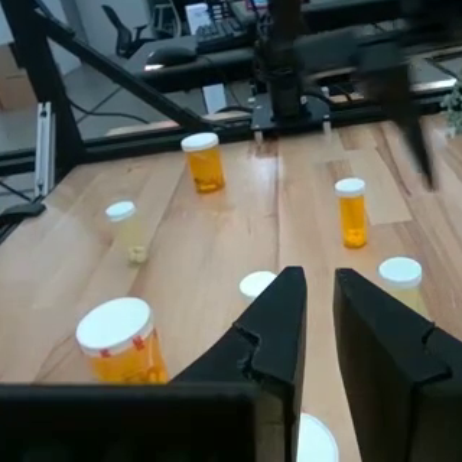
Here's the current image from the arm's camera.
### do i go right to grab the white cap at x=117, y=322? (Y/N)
N

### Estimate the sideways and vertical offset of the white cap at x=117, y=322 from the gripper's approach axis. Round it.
11 centimetres left; 11 centimetres down

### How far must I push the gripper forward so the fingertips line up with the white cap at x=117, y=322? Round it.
14 centimetres

